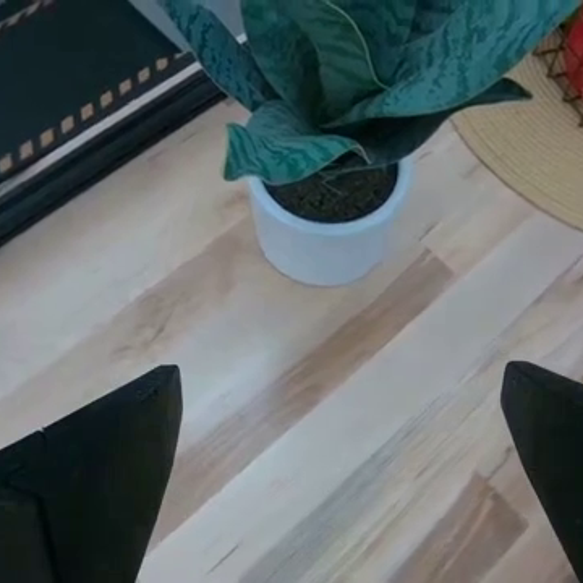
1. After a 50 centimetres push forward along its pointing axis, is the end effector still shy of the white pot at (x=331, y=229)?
no
